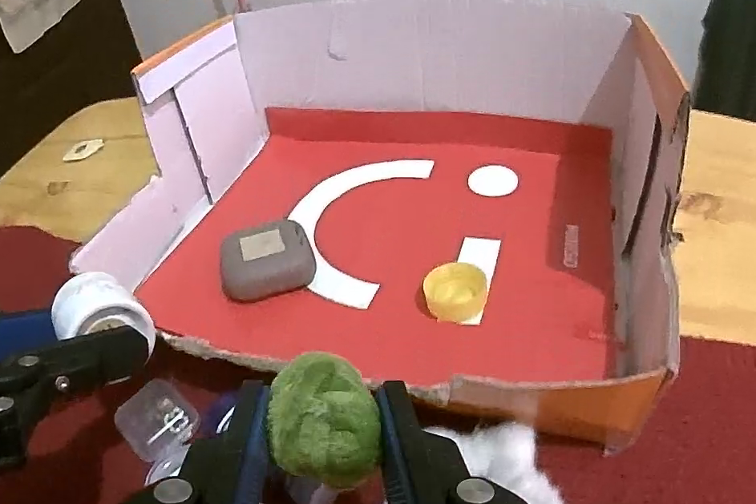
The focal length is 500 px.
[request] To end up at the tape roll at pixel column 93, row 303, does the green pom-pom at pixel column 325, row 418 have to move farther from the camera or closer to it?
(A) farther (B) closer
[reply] (A)
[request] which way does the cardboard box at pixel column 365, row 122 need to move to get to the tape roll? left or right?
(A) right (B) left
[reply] (B)
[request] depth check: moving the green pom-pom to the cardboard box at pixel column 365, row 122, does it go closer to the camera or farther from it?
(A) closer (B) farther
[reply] (B)
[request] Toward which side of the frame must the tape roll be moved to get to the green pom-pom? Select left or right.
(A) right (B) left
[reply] (A)
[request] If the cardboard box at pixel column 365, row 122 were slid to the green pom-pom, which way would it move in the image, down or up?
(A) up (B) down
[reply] (B)
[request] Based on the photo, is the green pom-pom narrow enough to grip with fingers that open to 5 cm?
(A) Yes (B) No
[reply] (A)
